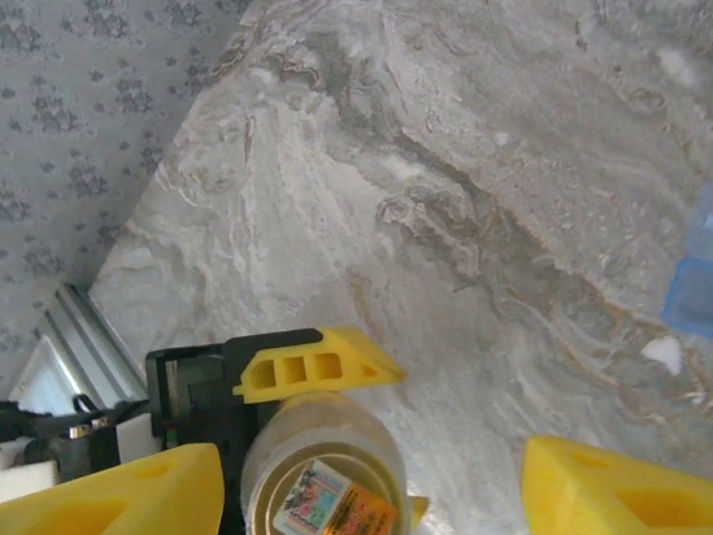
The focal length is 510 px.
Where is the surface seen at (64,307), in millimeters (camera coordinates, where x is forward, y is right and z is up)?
(633, -363, -49)

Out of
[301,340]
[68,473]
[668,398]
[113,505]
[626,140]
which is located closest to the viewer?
[113,505]

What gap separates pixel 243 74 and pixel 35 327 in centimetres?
42.4

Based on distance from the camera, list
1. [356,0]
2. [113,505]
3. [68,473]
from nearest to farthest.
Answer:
[113,505] → [68,473] → [356,0]

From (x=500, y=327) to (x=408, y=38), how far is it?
10.27 inches

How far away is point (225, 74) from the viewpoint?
0.56 metres

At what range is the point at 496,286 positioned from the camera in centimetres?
34.6

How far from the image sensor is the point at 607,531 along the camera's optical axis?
0.201 feet

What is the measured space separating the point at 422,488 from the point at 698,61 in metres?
0.33

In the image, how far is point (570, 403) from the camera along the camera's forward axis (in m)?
0.30

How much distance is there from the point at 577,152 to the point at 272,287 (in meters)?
0.27

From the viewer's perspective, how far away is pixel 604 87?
33.5 centimetres

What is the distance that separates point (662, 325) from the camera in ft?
0.94

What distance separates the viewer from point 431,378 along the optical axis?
0.36m

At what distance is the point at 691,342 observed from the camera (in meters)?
0.28

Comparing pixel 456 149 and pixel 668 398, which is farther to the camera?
pixel 456 149

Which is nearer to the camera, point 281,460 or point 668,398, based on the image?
point 281,460

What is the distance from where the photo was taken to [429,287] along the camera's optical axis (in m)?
0.37

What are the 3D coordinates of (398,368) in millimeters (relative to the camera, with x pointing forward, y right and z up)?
(204, 17, -41)

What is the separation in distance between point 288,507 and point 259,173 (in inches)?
16.25

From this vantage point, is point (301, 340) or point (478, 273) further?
point (478, 273)

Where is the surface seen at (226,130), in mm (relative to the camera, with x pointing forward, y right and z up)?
(538, -137, 144)

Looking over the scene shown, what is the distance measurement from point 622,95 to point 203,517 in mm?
351
